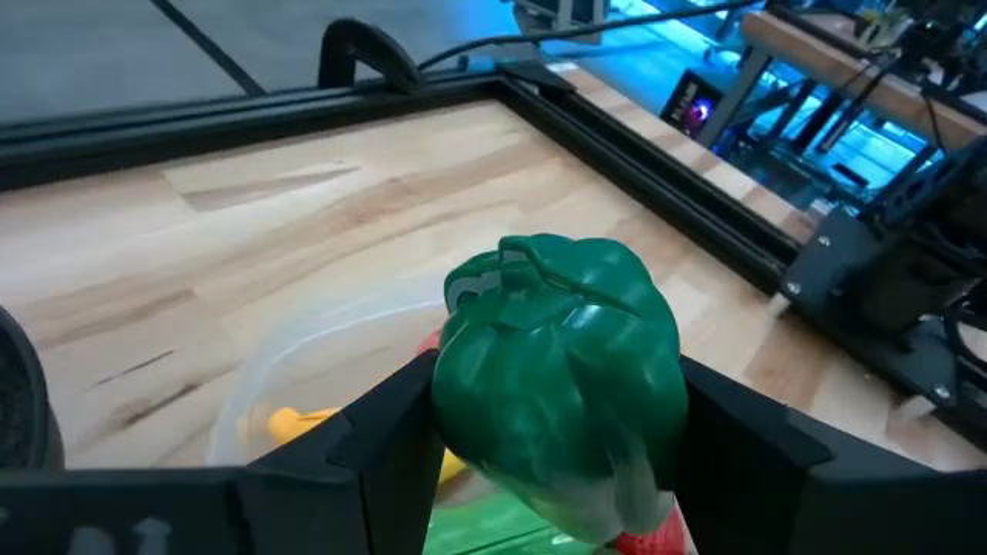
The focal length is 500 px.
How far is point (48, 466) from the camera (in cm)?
9.0
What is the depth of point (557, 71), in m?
0.60
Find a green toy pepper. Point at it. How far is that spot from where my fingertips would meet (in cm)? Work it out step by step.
Where the fingertips would meet: pixel (544, 370), depth ≈ 11.0 cm
Green toy pepper: pixel (560, 384), depth ≈ 8.0 cm
Forward = object depth - fingertip depth = 8.0 - 11.0 = -3.0 cm
Right of the fingertips ≈ 0.0 cm
Down from the fingertips ≈ -0.3 cm
Distance = √(forward² + right² + down²) = √((-3.0)² + 0.0² + (-0.3)²) = 3.0 cm
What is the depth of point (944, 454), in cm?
31.9
